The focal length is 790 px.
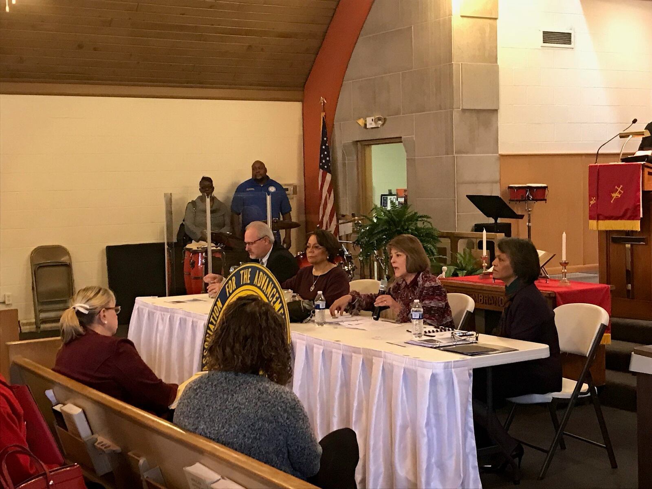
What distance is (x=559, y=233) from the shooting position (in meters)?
8.88

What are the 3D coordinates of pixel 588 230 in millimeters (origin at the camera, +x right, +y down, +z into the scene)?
(2998, -165, 9055)

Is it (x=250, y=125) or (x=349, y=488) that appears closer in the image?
(x=349, y=488)

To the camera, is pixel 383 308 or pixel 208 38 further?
pixel 208 38

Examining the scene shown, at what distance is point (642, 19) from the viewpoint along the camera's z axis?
9539mm

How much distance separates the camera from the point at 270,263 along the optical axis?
5.47m

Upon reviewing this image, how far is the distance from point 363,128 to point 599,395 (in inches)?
190

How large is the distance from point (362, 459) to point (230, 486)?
1.44 metres

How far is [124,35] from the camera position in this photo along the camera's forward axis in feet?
28.3

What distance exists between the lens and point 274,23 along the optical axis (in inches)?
363

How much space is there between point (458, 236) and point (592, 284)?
2241 mm

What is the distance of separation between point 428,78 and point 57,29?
391cm

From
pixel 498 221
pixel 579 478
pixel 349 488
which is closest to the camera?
pixel 349 488

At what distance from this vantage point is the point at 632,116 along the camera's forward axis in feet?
30.8

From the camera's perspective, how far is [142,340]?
5695 mm

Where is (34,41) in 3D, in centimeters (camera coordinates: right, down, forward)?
(-305, -213, 830)

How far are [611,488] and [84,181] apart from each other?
6.87 meters

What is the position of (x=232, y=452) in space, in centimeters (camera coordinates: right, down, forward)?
(-27, 61, 232)

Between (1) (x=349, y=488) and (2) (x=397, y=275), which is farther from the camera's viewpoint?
(2) (x=397, y=275)

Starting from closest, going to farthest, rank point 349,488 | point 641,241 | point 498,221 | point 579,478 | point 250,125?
point 349,488
point 579,478
point 641,241
point 498,221
point 250,125

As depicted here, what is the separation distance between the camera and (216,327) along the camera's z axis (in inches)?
105

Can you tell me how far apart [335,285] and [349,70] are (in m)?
5.08

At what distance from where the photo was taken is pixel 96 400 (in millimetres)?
3096
